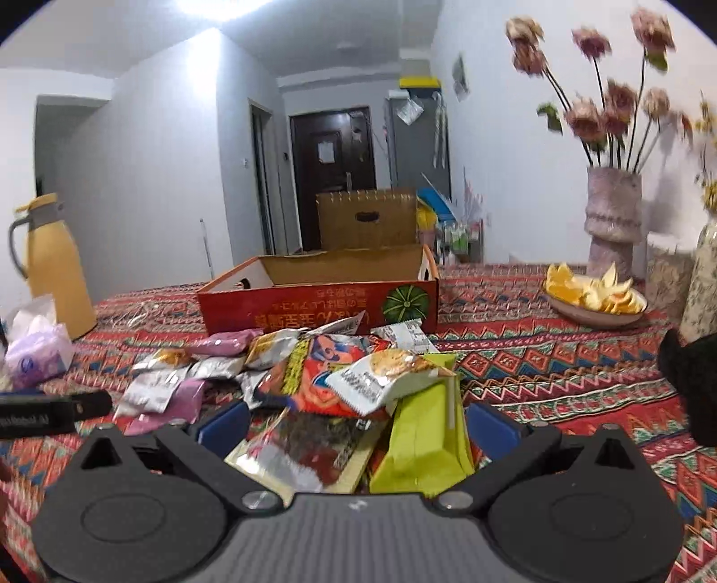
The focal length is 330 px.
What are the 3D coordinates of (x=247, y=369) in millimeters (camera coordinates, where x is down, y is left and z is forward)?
(47, 118, 331)

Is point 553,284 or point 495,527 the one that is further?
point 553,284

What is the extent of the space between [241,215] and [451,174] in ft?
6.589

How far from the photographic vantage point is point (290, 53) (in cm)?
291.2

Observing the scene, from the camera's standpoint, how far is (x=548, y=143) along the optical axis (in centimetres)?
92.7

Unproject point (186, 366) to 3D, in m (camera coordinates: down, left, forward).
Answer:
(0.047, 0.192, 0.331)

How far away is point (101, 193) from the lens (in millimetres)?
2534

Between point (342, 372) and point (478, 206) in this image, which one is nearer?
point (342, 372)

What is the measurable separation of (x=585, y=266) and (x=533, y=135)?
71.7cm

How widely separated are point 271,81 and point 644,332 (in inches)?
186.50

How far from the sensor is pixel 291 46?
273.3cm

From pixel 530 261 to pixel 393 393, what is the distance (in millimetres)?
1286

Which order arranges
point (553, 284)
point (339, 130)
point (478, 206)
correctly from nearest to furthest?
point (553, 284), point (478, 206), point (339, 130)

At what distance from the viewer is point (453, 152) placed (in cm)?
251.3

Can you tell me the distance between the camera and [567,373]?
11.48 inches

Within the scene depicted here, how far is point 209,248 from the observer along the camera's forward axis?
2749 mm

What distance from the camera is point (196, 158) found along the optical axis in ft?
7.936

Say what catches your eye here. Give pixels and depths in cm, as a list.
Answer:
- open red cardboard box (314, 305): 41.0 cm
- dark flat packet (305, 453): 22.0 cm
- white packet (381, 377): 23.7 cm
- green packet (421, 440): 18.9 cm
- red-orange packet (323, 377): 25.9 cm
